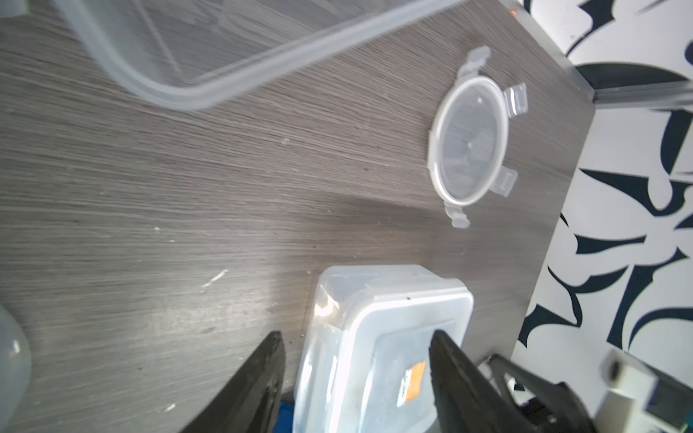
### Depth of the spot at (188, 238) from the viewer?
approx. 18.5 cm

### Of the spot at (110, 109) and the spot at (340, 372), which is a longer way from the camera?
the spot at (340, 372)

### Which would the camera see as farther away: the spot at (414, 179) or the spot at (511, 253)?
the spot at (511, 253)

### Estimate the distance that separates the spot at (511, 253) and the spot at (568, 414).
approx. 28.4 cm

